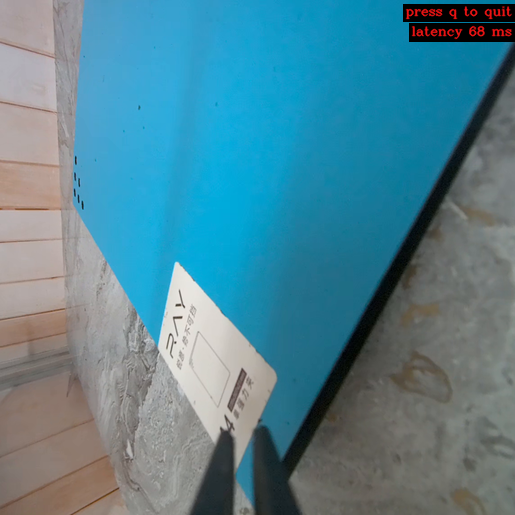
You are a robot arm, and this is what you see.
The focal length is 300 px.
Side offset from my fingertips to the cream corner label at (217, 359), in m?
0.010 m left

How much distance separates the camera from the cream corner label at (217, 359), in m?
0.137 m

